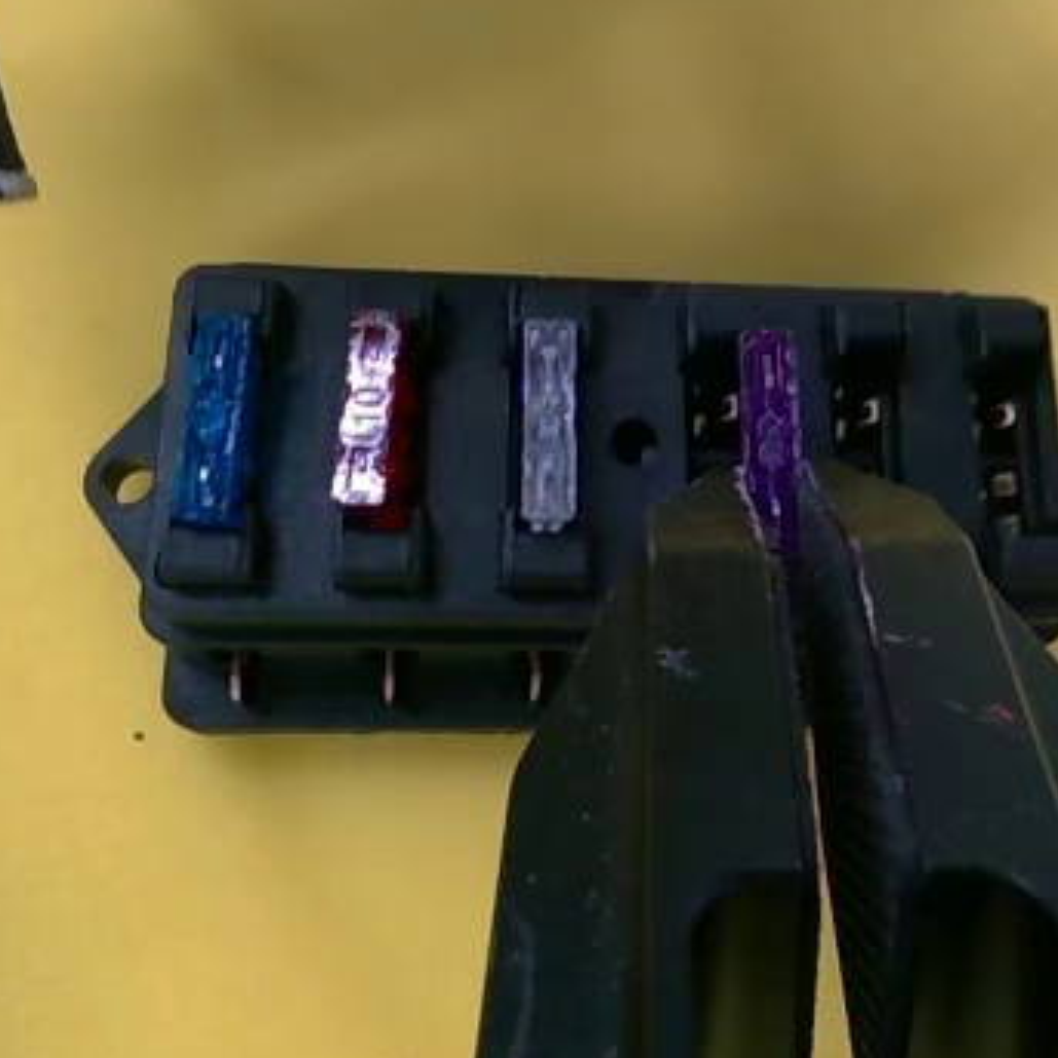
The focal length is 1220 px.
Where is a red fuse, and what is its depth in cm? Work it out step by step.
Pixel: (374, 482)
Edges: (374, 309), (374, 529)
Apparent span = 529 - 309 = 220 px
Actual span ≈ 2.3 cm
Distance from the camera = focal length · actual span / apparent span = 1220 · 2.3 / 220 = 12.8 cm
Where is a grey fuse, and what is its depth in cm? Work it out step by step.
Pixel: (547, 334)
Edges: (550, 319), (550, 532)
Apparent span = 532 - 319 = 213 px
Actual span ≈ 2.3 cm
Distance from the camera = focal length · actual span / apparent span = 1220 · 2.3 / 213 = 13.2 cm
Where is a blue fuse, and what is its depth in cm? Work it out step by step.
Pixel: (223, 380)
Edges: (209, 530), (230, 312)
Apparent span = √((230 - 209)² + (530 - 312)²) = 219 px
Actual span ≈ 2.2 cm
Distance from the camera = focal length · actual span / apparent span = 1220 · 2.2 / 219 = 12.3 cm
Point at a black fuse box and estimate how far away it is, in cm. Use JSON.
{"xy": [300, 606], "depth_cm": 11.6}
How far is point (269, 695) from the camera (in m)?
0.125
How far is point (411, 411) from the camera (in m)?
0.125
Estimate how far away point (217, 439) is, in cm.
11.7
